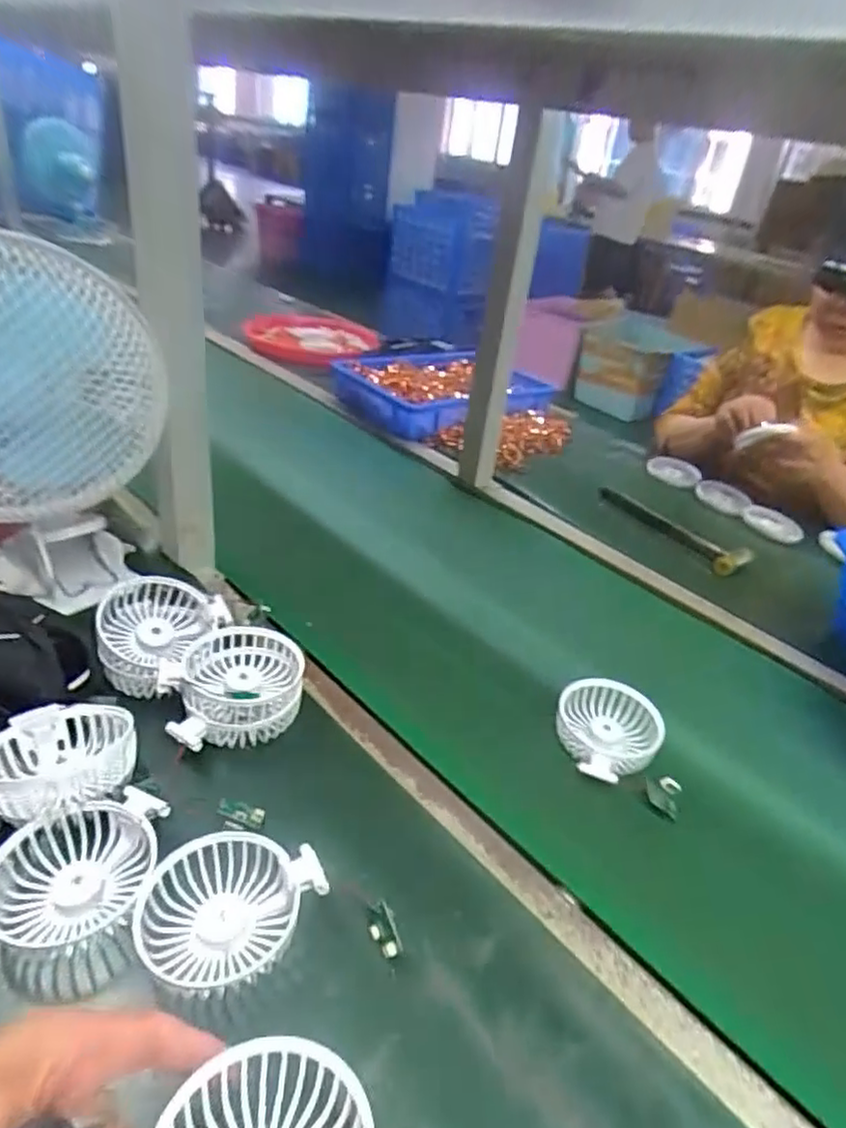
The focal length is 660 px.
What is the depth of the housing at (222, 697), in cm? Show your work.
Edge pixels: (158, 684), (303, 684)
True size ~ 11.6 cm
Size in the image = 303 - 158 = 145 px
Depth = focal length * true size / size in the image = 660 * 11.6 / 145 = 52.8 cm
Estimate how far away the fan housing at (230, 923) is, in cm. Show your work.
Edge pixels: (138, 893), (328, 893)
True size ~ 11.5 cm
Size in the image = 328 - 138 = 190 px
Depth = focal length * true size / size in the image = 660 * 11.5 / 190 = 39.9 cm
